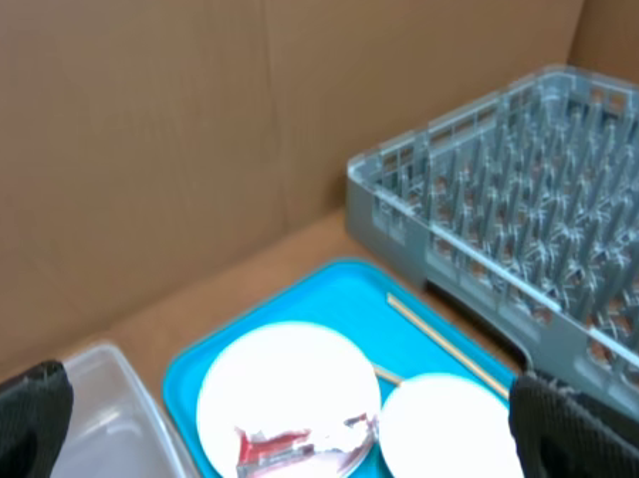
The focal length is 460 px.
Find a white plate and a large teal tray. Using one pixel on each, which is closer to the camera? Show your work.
White plate: pixel (288, 380), depth: about 50.7 cm
Large teal tray: pixel (337, 299), depth: about 59.2 cm
Comparison: 50.7 < 59.2
Closer: white plate
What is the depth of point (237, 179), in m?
0.603
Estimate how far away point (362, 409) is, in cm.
46.9
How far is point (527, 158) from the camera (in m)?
0.738
